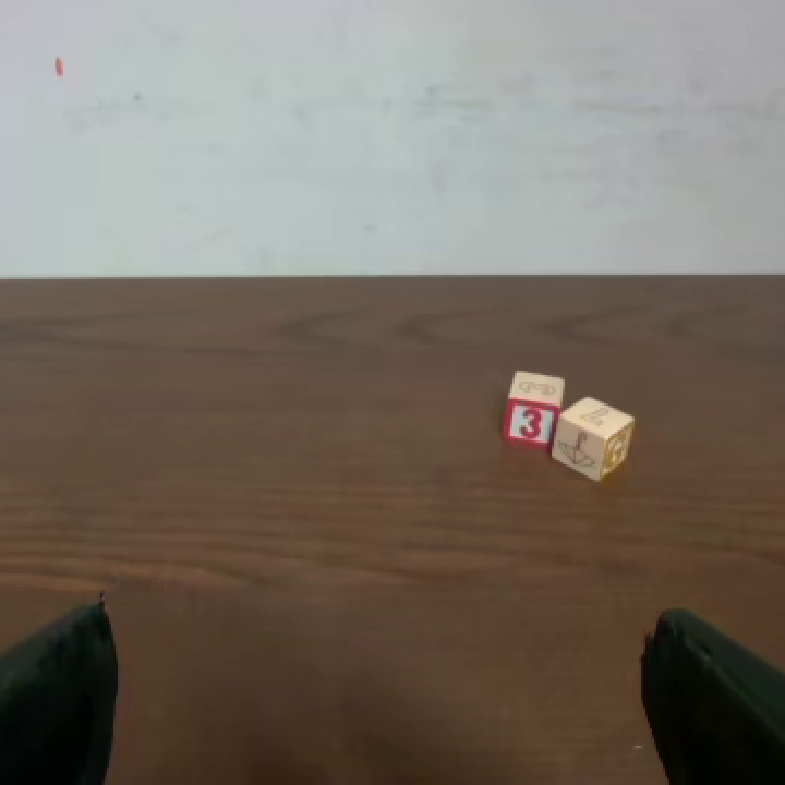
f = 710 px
Q1. Which sideways direction is away from the red-faced block at [535, 393] for the gripper, left or right?
A1. left

Q2. Determine whether the cream cube at [598, 426] must be displaced right or left in the image frame to align with the gripper.
A2. left

